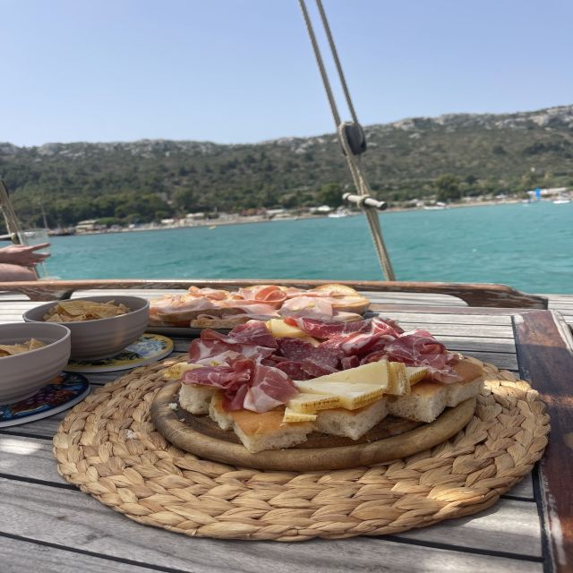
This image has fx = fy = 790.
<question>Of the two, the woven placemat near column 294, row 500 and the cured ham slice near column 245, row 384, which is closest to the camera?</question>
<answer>The woven placemat.</answer>
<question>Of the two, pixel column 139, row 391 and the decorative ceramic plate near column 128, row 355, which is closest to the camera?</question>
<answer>Pixel column 139, row 391.</answer>
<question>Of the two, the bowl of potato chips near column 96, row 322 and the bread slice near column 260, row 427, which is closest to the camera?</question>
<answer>The bread slice.</answer>
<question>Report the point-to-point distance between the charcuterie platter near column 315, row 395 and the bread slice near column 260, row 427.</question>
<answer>About 5 cm.</answer>
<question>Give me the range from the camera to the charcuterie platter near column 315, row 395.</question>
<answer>About 61 cm.</answer>
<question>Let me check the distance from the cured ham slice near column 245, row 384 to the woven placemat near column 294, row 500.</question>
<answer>About 12 cm.</answer>
